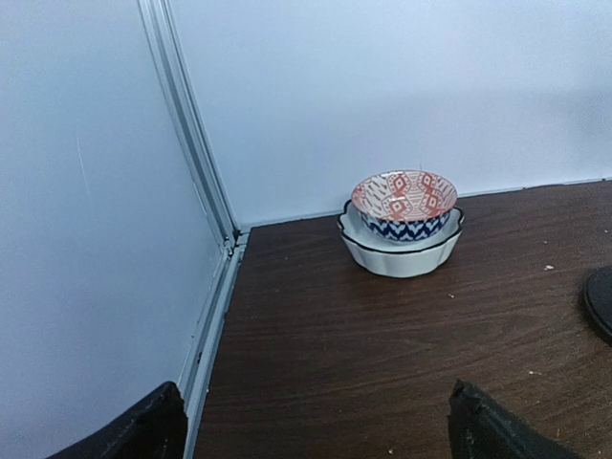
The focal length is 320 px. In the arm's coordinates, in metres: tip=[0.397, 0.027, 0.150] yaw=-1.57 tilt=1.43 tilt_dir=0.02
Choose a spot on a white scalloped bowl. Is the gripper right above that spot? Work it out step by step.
White scalloped bowl: at (402, 258)
Going straight down, the gripper lands: below the image
Gap right in the image ~ 0.066 m
Gap up in the image ~ 0.200 m
Image right, in the arm's axes = (cos(yaw), sin(yaw)) = (cos(-1.57), sin(-1.57)) = (0.001, -1.000)
Image up, in the arm's axes = (-sin(yaw), cos(yaw)) = (1.000, 0.001)
Move = gap right * image right + gap up * image up = 0.066 * (0.001, -1.000) + 0.200 * (1.000, 0.001) = (0.200, -0.066) m
New position = tip + move = (0.397, 0.027) + (0.200, -0.066) = (0.597, -0.039) m
Length of the move = sqrt(0.200**2 + (-0.066)**2) = 0.211 m
Lined up (within 0.02 m)? 0.211 >= 0.02, so no
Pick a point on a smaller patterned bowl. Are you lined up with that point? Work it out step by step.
Smaller patterned bowl: at (404, 199)
Going straight down, the gripper lands: below the image
Gap right in the image ~ 0.094 m
Gap up in the image ~ 0.308 m
Image right, in the arm's axes = (cos(yaw), sin(yaw)) = (cos(-1.57), sin(-1.57)) = (0.001, -1.000)
Image up, in the arm's axes = (-sin(yaw), cos(yaw)) = (1.000, 0.001)
Move = gap right * image right + gap up * image up = 0.094 * (0.001, -1.000) + 0.308 * (1.000, 0.001) = (0.308, -0.094) m
New position = tip + move = (0.397, 0.027) + (0.308, -0.094) = (0.705, -0.067) m
Length of the move = sqrt(0.308**2 + (-0.094)**2) = 0.322 m
Lined up (within 0.02 m)? 0.322 >= 0.02, so no
